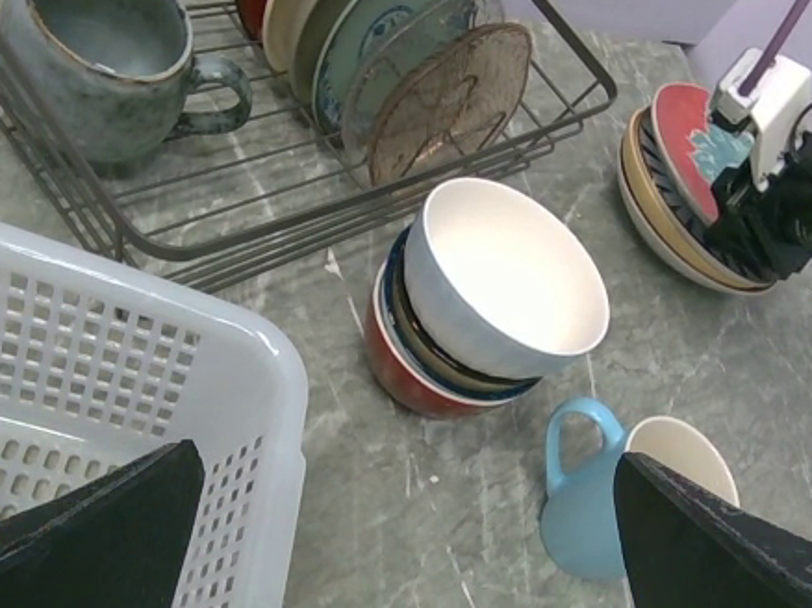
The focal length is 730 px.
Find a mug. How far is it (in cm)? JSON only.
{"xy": [99, 34], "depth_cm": 39.4}
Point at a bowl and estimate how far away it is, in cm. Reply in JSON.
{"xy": [507, 293], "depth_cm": 41.6}
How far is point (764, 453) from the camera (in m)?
0.62
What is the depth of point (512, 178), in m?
0.63
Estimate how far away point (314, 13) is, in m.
0.46
